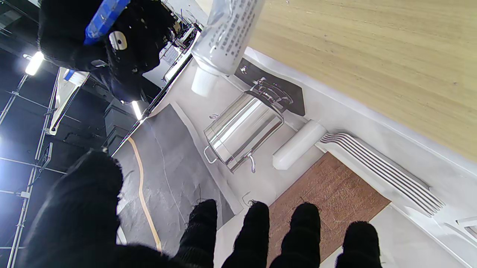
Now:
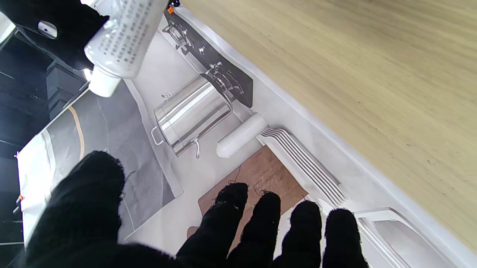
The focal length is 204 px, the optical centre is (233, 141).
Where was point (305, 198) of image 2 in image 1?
[388, 206]
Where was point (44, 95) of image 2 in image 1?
[103, 133]
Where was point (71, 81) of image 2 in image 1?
[124, 119]
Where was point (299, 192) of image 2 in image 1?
[379, 200]
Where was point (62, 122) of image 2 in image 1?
[123, 151]
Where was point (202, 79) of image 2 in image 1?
[248, 96]
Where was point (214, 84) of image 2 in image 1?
[261, 98]
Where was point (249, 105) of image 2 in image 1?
[302, 114]
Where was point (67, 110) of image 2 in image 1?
[126, 141]
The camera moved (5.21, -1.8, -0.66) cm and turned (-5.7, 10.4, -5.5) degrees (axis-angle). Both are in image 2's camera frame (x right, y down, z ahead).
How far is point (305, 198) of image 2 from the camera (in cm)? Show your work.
Same point in image 1: (388, 206)
Lens distortion: small
Corrected for the turn = (388, 206) rotated by (5.7, -10.4, 5.5) degrees = (328, 190)
Disparity in x = 328 - 305 = 23 px
Pixels from centre = 328 - 233 = 95 px
Depth = (focal length × move right - pixels from centre × move ahead) / disparity = (204 × 5.21 - 95 × (-0.66)) / 23 = (1062.84 - (-62.7)) / 23 = 1125.54 / 23 = 48.9 cm
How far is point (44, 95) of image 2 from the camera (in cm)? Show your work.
Same point in image 1: (103, 133)
Lens distortion: small
Corrected for the turn = (103, 133) rotated by (5.7, -10.4, 5.5) degrees = (44, 93)
Disparity in y = 93 - 95 = -2 px, too small to triangulate
Depth ≈ 383.4 cm
